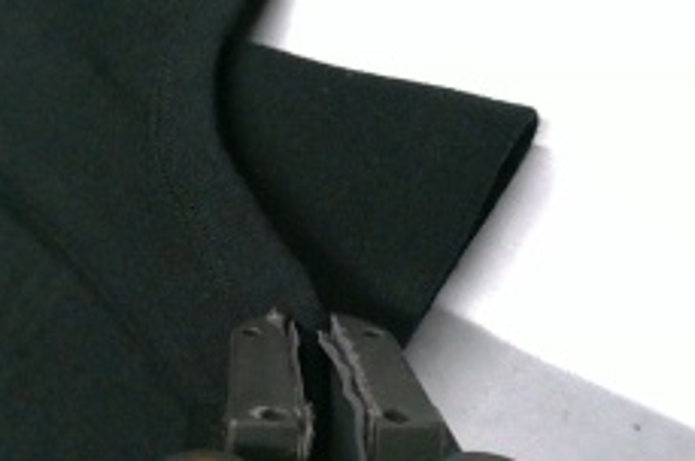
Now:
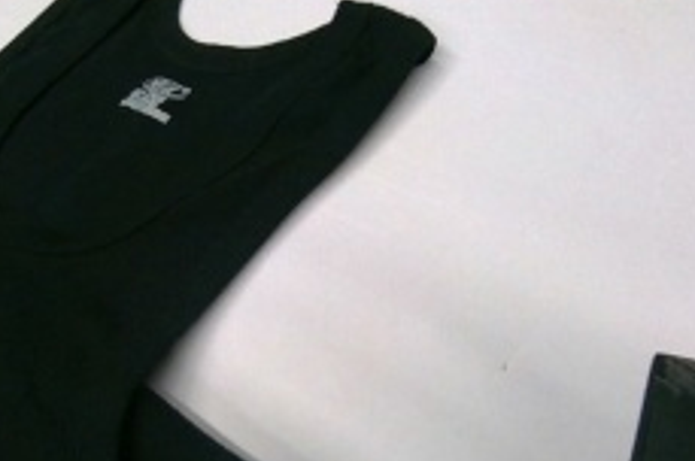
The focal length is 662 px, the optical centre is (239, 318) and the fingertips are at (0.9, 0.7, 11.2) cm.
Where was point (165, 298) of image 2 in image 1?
out of view
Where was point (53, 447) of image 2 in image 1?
[138, 123]
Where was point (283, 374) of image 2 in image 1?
out of view
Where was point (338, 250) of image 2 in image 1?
out of view
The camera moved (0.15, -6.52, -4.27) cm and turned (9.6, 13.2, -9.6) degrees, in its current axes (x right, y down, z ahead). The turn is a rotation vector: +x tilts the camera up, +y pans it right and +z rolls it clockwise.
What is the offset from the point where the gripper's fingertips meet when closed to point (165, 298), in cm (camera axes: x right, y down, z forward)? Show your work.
In image 1: out of view, so can't triangulate
Estimated depth ≈ 23.8 cm
Right of the camera = (x - centre x) * depth / focal length = (165 - 239) * 23.8 / 662 = -2.7 cm
Down from the camera = (y - centre y) * depth / focal length = (298 - 318) * 23.8 / 662 = -0.7 cm
From the fingertips = (right, down, depth) - fingertips = (-2.7, -0.7, 23.8) - (0.9, 0.7, 11.2) = (-3.6, -1.4, 12.6) cm
Between the fingers? no
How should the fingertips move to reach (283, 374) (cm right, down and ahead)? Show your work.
In image 1: out of view, so can't triangulate
Estimated depth ≈ 21.4 cm
Right of the camera = (x - centre x) * depth / focal length = (283 - 239) * 21.4 / 662 = 1.4 cm
Down from the camera = (y - centre y) * depth / focal length = (374 - 318) * 21.4 / 662 = 1.8 cm
From the fingertips = (right, down, depth) - fingertips = (1.4, 1.8, 21.4) - (0.9, 0.7, 11.2) = (0.5, 1.1, 10.2) cm
Between the fingers? no
